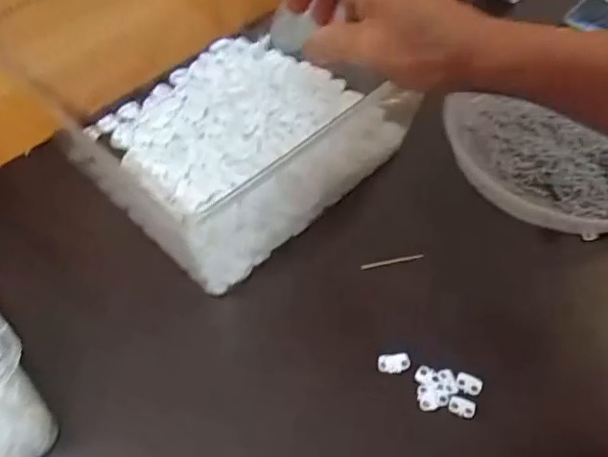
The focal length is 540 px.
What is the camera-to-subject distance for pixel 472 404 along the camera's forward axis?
403 mm

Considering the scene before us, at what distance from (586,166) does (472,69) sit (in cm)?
29.8

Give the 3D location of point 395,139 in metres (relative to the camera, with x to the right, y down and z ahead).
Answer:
(0.093, -0.090, 0.551)

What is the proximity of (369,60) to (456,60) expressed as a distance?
0.161 feet

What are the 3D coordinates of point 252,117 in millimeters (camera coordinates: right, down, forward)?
(-49, -105, 515)

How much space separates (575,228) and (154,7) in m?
0.561

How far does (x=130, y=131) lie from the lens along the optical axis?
56.4 cm

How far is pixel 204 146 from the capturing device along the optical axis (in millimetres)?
513

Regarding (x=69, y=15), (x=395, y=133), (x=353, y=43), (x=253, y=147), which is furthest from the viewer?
(x=69, y=15)

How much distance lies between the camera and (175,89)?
1.980 feet

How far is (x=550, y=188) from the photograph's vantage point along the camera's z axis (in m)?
0.520

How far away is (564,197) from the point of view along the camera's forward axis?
0.512 meters

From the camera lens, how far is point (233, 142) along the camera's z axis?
504mm

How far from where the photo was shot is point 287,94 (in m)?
0.546

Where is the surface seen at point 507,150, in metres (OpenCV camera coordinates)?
(0.208, -0.080, 0.553)

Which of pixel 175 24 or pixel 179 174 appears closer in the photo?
pixel 179 174

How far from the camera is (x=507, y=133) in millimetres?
564

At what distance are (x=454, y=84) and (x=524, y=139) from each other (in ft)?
0.945

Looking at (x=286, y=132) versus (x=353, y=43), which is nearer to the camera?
(x=353, y=43)

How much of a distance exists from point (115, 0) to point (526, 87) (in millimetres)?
572

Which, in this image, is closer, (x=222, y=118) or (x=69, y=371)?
(x=69, y=371)

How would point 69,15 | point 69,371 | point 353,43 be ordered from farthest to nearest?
1. point 69,15
2. point 69,371
3. point 353,43

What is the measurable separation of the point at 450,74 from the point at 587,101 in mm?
84
